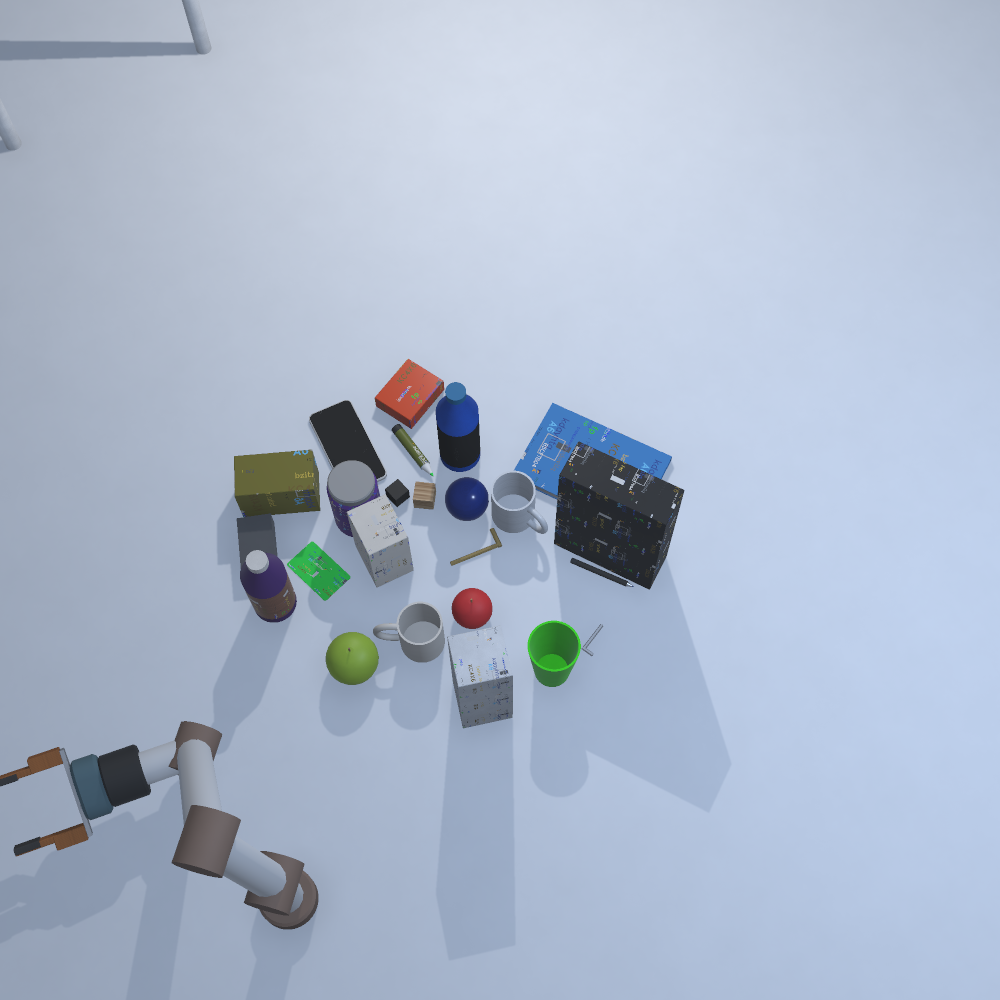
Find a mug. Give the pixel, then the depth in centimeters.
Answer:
(416, 632), 202.7 centimeters

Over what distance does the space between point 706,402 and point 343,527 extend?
0.607 meters

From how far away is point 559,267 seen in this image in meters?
2.297

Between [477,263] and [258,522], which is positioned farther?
[477,263]

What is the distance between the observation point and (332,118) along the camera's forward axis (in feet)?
7.977

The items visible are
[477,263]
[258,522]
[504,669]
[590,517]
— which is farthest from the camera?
[477,263]

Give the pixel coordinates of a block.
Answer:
(397,493)

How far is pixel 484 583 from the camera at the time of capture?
6.767ft

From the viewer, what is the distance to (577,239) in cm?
232.0

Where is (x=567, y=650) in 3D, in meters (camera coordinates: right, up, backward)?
(0.097, -0.215, -1.975)

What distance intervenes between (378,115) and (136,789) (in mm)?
1247

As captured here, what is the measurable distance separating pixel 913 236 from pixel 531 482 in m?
0.819

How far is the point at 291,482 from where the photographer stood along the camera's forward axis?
2.048 m

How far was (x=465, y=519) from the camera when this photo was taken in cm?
207.1

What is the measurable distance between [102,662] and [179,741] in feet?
0.732

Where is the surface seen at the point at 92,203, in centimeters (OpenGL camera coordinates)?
(-69.6, 50.7, -235.8)

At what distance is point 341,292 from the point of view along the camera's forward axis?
227.9 cm

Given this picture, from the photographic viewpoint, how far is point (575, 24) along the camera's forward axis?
2.518 m
